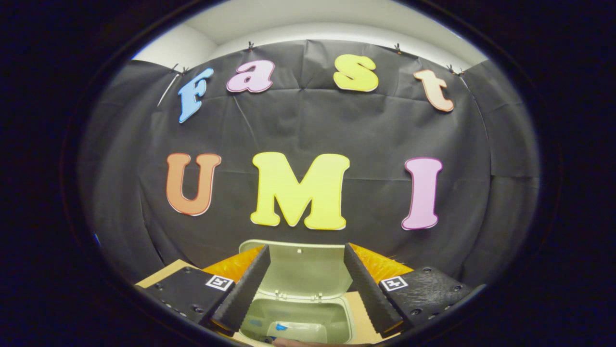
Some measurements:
what's the real distance the spot at pixel column 369, row 197 to the spot at pixel column 269, row 202
In m, please. Round it. Digits only.
Answer: 0.35
Give me the range from the camera to the spot at pixel column 369, row 197. In m, please. Round it. Digits only.
Answer: 0.50
What's the depth to the spot at pixel column 314, row 85, in m? Round it. Digits only.
Answer: 0.52
How far are the spot at pixel column 318, row 94 and the spot at pixel column 314, row 85 from each other, in m? Round it. Digits only.
Answer: 0.06
Camera-to-spot at pixel column 339, row 222 range, in m? Round it. Digits only.
Answer: 0.51
Let me check the distance from the spot at pixel column 339, row 222 to the spot at pixel column 199, row 202. In m, please. Round it. Digits only.
Answer: 0.56
Can you tell how far the spot at pixel column 199, row 202 is from the camera, in m? Round it. Digits only.
Answer: 0.51
